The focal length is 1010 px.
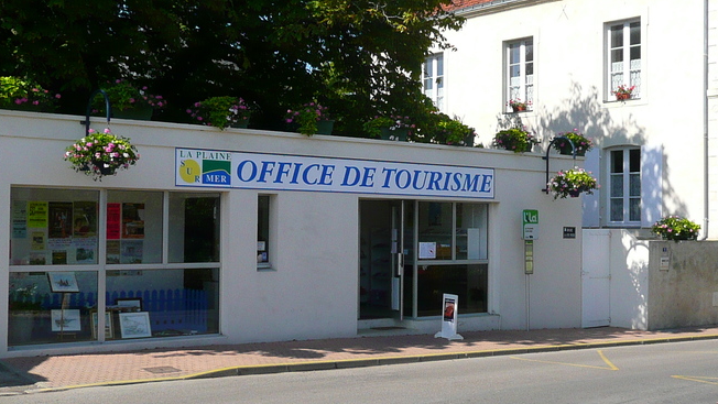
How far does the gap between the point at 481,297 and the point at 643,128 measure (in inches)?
289

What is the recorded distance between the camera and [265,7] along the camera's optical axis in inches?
739

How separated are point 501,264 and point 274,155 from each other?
18.5 ft

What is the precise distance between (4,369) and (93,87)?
6.06m

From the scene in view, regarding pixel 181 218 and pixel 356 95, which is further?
pixel 356 95

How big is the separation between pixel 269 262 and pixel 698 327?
10.3 meters

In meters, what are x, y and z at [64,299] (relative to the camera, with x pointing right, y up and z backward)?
(-4.27, -1.42, -15.03)

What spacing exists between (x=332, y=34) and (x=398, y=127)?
2417mm

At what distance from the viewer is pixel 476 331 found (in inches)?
759

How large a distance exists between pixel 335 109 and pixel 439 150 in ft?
9.10

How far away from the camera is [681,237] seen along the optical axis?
21707 mm

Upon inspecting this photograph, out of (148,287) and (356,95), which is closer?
(148,287)

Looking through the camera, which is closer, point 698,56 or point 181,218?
point 181,218

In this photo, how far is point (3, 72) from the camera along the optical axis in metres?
16.0

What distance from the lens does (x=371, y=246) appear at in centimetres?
1963

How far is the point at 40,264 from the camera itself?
14790 millimetres

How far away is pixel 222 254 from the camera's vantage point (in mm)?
16246

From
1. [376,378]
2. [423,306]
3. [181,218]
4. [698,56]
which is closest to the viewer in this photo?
[376,378]

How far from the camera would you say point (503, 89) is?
27.8 meters

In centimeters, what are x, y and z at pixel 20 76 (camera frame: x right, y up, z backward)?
(-528, 197, -1613)

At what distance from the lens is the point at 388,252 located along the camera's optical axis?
1935 cm

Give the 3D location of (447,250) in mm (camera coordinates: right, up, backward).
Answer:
(1705, -927, -19342)

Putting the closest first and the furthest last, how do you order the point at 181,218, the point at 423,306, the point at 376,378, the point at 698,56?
the point at 376,378 → the point at 181,218 → the point at 423,306 → the point at 698,56
